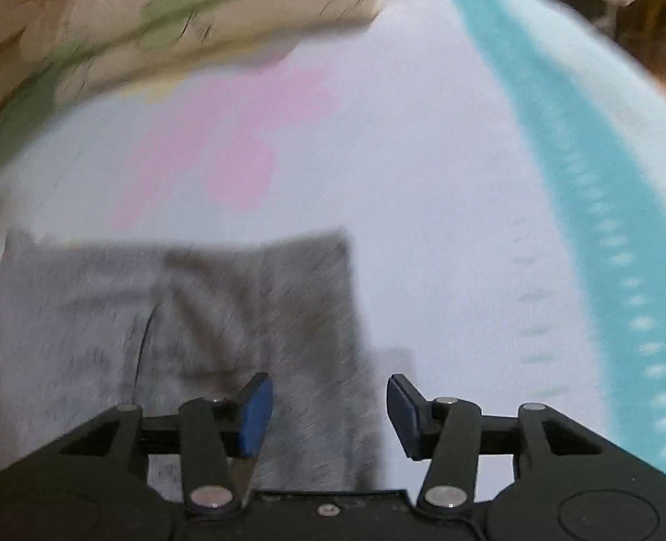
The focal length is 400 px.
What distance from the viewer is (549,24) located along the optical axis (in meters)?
0.599

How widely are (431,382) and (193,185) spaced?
0.306 m

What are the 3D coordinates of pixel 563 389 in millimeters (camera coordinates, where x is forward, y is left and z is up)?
(202, -138, -69)

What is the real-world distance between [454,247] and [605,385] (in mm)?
146

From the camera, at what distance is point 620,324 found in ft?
0.721

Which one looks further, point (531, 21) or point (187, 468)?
point (531, 21)

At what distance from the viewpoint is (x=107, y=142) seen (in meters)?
0.520

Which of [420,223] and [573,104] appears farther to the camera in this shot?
[573,104]

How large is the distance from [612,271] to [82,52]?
0.922 m

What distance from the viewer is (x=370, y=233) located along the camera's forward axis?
30.5cm

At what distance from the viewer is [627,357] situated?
0.204 meters

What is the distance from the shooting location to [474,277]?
0.869 ft

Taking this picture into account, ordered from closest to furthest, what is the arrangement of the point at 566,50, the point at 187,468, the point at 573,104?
the point at 187,468 → the point at 573,104 → the point at 566,50

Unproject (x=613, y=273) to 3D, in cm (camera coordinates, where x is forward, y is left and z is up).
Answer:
(24.7, -21.1, 0.0)

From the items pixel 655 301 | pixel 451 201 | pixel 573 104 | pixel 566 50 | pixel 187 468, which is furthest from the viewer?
pixel 566 50

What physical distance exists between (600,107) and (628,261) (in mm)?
276

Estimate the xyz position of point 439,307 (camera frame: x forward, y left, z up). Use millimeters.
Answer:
(253, -69, -24)

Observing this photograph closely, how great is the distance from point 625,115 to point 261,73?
0.527 m

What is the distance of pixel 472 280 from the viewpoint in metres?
0.264

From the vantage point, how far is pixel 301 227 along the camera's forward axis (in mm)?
321

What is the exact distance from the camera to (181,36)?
0.638 m

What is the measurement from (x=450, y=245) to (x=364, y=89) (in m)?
0.286

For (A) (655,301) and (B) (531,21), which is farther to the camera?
(B) (531,21)
